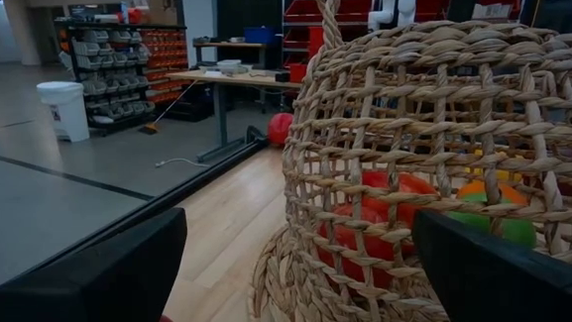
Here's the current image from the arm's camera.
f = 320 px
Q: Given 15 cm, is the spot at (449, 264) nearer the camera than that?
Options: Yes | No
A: Yes
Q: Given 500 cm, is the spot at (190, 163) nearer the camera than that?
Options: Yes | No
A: Yes
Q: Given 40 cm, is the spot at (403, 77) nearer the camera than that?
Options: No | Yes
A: Yes
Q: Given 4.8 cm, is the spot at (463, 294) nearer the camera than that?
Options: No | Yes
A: No
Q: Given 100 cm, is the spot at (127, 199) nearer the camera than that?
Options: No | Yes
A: No
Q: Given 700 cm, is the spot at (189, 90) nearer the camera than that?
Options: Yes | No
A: Yes
